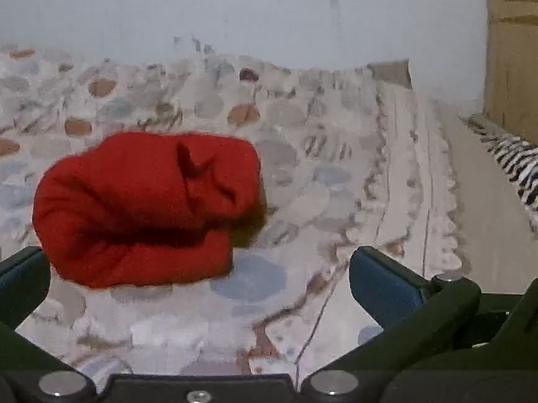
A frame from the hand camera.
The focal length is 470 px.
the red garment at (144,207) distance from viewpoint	39.0 cm
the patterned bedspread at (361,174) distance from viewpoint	64.5 cm
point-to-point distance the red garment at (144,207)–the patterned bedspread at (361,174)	38.0 cm
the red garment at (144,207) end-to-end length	20.8 cm
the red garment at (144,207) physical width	14.2 cm
